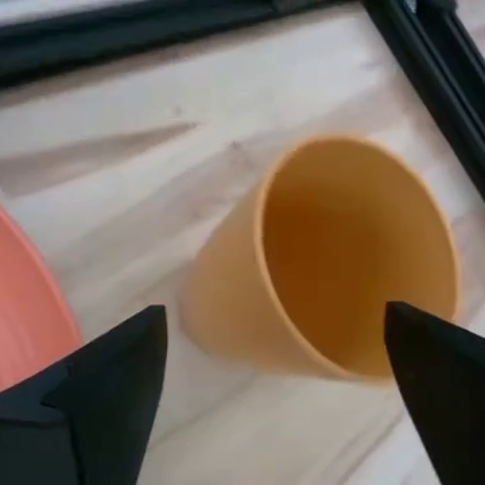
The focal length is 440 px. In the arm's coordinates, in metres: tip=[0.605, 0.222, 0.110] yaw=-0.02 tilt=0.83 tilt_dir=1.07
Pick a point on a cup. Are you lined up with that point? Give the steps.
Cup: pixel (332, 256)
Where the gripper would land if it went straight down: (274, 323)
Gap right in the picture ≈ 0.057 m
Gap up in the picture ≈ 0.041 m
Picture right, in the arm's axes = (cos(yaw), sin(yaw)) = (cos(-0.02), sin(-0.02)) = (1.000, -0.020)
Picture up, in the arm's axes = (-sin(yaw), cos(yaw)) = (0.020, 1.000)
Move = gap right * picture right + gap up * picture up = 0.057 * (1.000, -0.020) + 0.041 * (0.020, 1.000) = (0.058, 0.040) m
Target = tip + move = (0.605, 0.222) + (0.058, 0.040) = (0.663, 0.262) m
Length of the move = sqrt(0.058^2 + 0.040^2) = 0.070 m
Lined up (within 0.02 m)? 0.070 >= 0.02, so no
